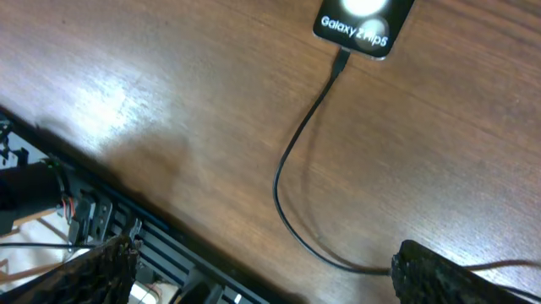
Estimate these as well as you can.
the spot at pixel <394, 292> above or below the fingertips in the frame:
below
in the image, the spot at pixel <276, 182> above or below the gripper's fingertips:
above
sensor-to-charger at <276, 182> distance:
291 mm
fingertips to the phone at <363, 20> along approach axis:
187 mm
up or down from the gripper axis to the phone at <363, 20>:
up
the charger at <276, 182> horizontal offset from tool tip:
right by 8 mm
